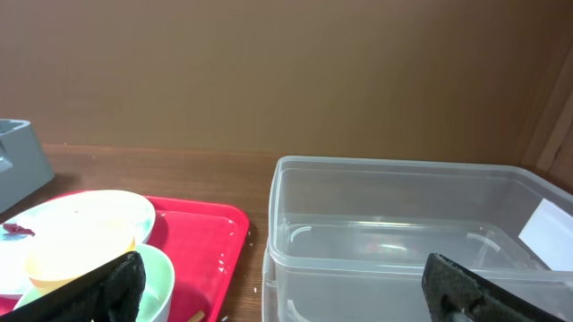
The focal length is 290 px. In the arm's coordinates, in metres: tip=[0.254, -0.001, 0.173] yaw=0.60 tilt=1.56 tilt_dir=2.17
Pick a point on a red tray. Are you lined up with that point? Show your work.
Red tray: at (200, 231)
Spot straight below the gripper: below the picture
Offset right in the picture ≈ -0.106 m
Offset up in the picture ≈ 0.241 m
Picture right, in the arm's axes = (cos(yaw), sin(yaw)) = (cos(0.60), sin(0.60)) = (0.825, 0.565)
Picture up, in the arm's axes = (-sin(yaw), cos(yaw)) = (-0.565, 0.825)
Move = offset right * picture right + offset up * picture up = -0.106 * (0.825, 0.565) + 0.241 * (-0.565, 0.825) = (-0.224, 0.139) m
Goal = tip + move = (0.254, -0.001) + (-0.224, 0.139) = (0.030, 0.138) m
Distance to move = sqrt((-0.224)^2 + 0.139^2) = 0.264 m
Lined up (within 0.02 m)? 0.264 >= 0.02, so no
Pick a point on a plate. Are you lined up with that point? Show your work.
Plate: at (114, 202)
Spot straight below the gripper: below the picture
Offset right in the picture ≈ -0.247 m
Offset up in the picture ≈ 0.289 m
Picture right, in the arm's axes = (cos(yaw), sin(yaw)) = (cos(0.60), sin(0.60)) = (0.825, 0.565)
Picture up, in the arm's axes = (-sin(yaw), cos(yaw)) = (-0.565, 0.825)
Move = offset right * picture right + offset up * picture up = -0.247 * (0.825, 0.565) + 0.289 * (-0.565, 0.825) = (-0.367, 0.099) m
Goal = tip + move = (0.254, -0.001) + (-0.367, 0.099) = (-0.113, 0.098) m
Distance to move = sqrt((-0.367)^2 + 0.099^2) = 0.380 m
Lined up (within 0.02 m)? 0.380 >= 0.02, so no
